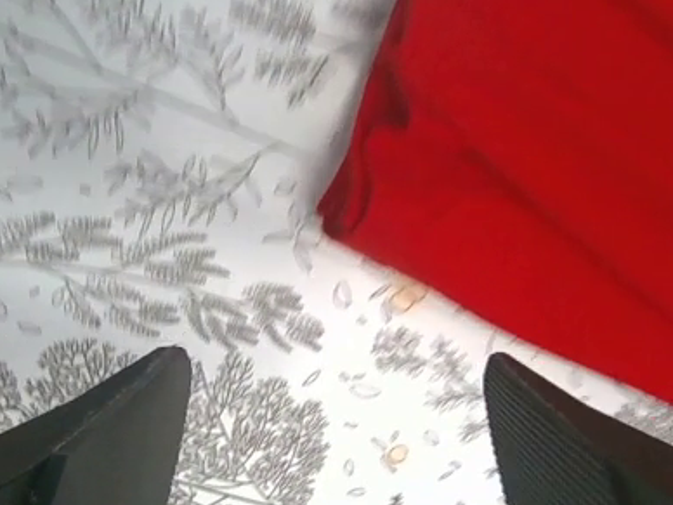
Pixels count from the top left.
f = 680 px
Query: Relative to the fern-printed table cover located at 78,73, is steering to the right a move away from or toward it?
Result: away from
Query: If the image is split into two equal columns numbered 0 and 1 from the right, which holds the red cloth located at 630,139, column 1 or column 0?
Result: column 0
